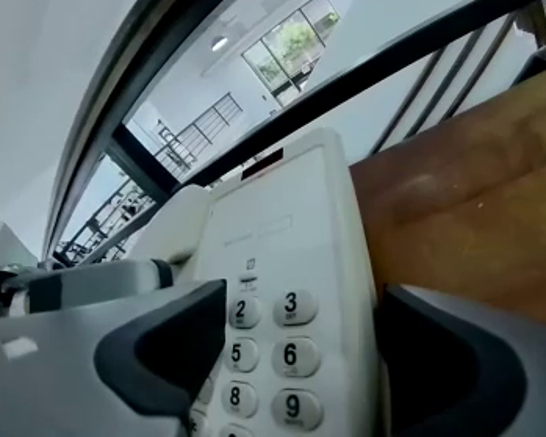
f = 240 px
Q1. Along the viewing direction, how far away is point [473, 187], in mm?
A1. Estimated at 146 mm.

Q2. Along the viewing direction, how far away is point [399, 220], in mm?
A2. Estimated at 183 mm.

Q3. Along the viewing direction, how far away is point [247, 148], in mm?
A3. Estimated at 384 mm.

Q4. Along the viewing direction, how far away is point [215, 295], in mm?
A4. Estimated at 86 mm.

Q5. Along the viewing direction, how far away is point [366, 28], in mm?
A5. Estimated at 1251 mm.

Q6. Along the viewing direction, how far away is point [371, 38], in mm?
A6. Estimated at 1280 mm.

